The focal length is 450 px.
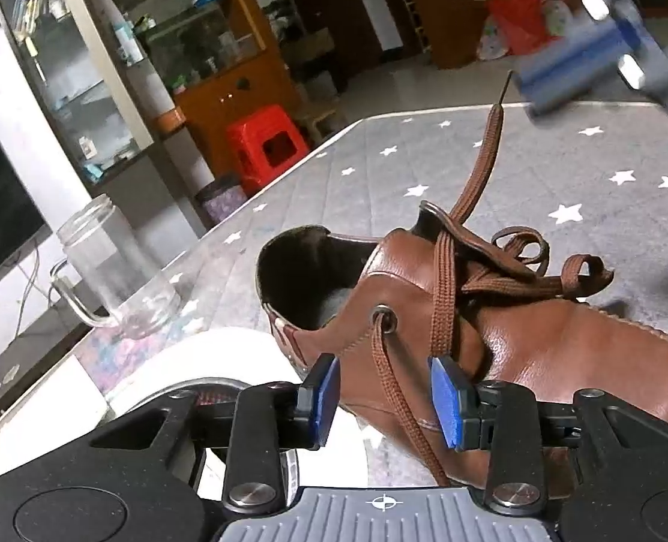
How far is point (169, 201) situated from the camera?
2186 millimetres

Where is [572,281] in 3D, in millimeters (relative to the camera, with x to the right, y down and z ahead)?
(101, 5, 171)

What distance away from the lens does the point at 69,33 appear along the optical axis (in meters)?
1.50

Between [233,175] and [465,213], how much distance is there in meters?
2.15

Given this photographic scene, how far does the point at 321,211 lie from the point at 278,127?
1878 millimetres

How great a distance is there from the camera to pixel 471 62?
11.227 ft

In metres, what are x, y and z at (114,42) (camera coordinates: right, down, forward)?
(-1.071, -1.057, 1.735)

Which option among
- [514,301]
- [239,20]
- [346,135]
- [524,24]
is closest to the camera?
[514,301]

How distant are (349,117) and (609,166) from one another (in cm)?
317.7

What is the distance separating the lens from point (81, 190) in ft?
6.38

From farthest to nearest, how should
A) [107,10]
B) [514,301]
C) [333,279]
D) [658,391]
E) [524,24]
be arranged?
[524,24] > [107,10] > [333,279] > [514,301] > [658,391]

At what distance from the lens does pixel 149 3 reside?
202.4 cm

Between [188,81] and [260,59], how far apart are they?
43.7cm

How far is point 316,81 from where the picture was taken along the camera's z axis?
3974 mm

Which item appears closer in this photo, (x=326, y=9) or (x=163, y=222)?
(x=163, y=222)

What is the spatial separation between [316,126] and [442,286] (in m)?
2.40

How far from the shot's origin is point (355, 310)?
18.0 centimetres

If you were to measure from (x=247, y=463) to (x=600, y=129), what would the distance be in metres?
0.45

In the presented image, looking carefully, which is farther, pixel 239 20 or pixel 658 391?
pixel 239 20

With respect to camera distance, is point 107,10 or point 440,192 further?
point 107,10

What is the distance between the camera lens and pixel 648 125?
34.2 centimetres

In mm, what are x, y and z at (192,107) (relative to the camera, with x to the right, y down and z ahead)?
(-753, -837, 2144)

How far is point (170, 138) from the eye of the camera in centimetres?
210.8
